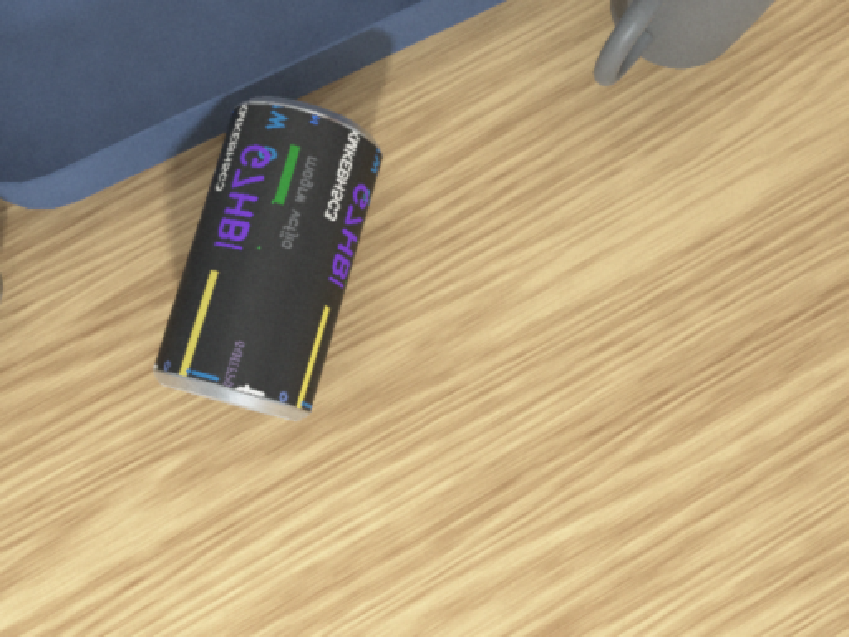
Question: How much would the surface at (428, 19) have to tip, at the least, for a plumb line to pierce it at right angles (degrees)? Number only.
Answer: 90

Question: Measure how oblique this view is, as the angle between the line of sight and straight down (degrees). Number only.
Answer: 9

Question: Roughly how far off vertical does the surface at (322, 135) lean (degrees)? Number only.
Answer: 69

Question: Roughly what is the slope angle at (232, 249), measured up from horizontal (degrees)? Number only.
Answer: 16

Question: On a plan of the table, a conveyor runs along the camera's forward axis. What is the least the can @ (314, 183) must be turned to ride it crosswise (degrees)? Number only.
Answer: 75

